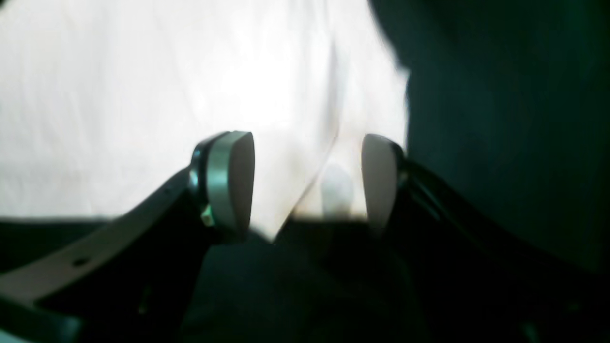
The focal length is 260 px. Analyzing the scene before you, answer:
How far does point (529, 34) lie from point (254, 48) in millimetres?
211

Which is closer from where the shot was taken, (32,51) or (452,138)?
(452,138)

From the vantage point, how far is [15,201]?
0.38m

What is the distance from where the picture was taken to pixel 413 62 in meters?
0.20

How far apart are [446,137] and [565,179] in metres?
0.08

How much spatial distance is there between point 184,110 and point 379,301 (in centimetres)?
26.6

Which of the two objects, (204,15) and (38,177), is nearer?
(204,15)

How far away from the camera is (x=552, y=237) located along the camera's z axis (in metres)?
0.18

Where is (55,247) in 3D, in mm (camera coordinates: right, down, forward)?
(-361, 109, 372)

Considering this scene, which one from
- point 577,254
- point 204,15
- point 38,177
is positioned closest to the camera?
point 577,254

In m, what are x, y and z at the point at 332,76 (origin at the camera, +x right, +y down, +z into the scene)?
(0.023, -0.081, 0.221)

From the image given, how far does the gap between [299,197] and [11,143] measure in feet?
1.45

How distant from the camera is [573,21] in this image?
6.59 inches

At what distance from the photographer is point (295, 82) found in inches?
9.12

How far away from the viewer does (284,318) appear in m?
0.27

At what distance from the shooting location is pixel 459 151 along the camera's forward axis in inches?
7.80

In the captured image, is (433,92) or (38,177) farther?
(38,177)

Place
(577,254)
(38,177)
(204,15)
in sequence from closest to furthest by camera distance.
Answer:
(577,254) < (204,15) < (38,177)

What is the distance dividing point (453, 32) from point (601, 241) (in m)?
0.18

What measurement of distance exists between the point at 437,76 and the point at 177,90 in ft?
0.80

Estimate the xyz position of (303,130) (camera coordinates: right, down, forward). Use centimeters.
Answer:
(-0.2, -3.7, 23.4)

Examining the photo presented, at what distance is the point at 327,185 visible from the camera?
234mm

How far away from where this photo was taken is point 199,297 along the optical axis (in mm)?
298
